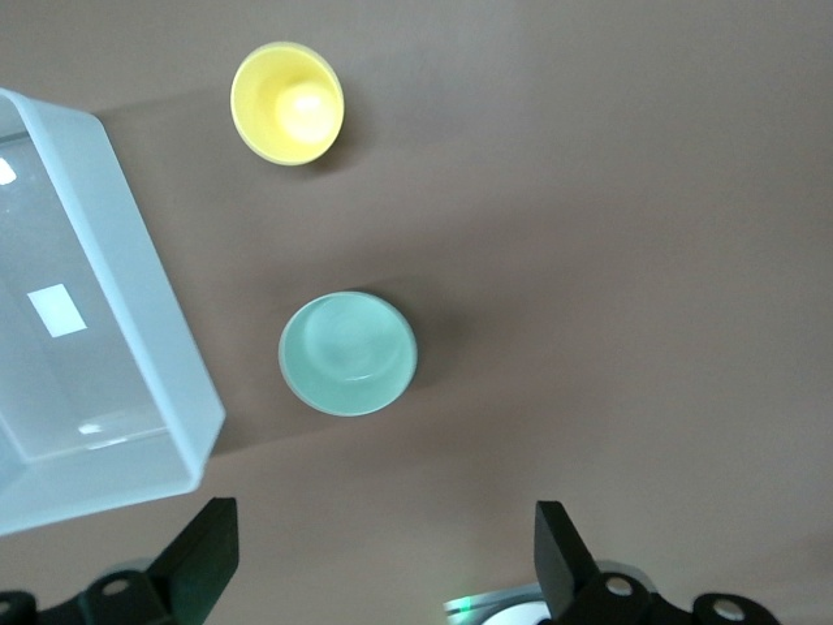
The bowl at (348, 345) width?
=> about 12.8cm
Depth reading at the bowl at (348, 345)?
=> about 49.6cm
